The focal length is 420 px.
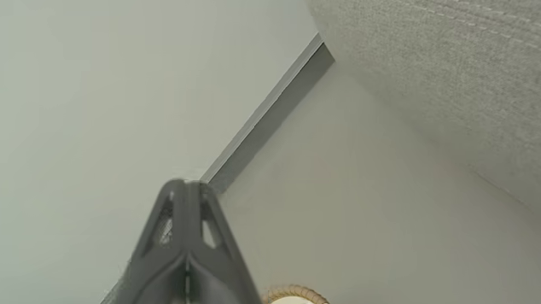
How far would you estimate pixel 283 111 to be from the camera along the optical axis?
79.9cm

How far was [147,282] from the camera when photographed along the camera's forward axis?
71 mm

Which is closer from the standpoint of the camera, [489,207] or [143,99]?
[489,207]

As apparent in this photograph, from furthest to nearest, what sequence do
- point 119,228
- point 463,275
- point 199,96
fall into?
point 119,228, point 199,96, point 463,275

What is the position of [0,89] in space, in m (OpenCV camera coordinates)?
(-0.383, -0.092, 0.535)

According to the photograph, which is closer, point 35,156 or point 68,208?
point 35,156

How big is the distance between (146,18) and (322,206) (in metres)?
0.376

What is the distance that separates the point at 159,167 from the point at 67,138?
0.166 m

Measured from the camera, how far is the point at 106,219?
72.8 centimetres

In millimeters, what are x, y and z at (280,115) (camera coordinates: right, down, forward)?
(16, -66, 802)

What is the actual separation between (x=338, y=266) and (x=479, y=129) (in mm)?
377

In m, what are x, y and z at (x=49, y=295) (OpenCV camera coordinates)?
(-0.440, 0.295, 0.771)

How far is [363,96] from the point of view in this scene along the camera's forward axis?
0.685 metres

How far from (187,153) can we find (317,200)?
0.230 m

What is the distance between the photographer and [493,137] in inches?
9.81

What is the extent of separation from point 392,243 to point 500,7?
394 millimetres

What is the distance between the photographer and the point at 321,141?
709 millimetres

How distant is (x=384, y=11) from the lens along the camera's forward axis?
10.88 inches

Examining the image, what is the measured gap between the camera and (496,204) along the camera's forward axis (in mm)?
501

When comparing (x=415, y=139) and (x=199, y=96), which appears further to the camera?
(x=199, y=96)

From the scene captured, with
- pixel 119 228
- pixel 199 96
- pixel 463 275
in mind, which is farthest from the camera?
pixel 119 228

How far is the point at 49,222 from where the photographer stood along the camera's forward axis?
2.240ft

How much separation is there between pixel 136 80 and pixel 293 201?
312 mm
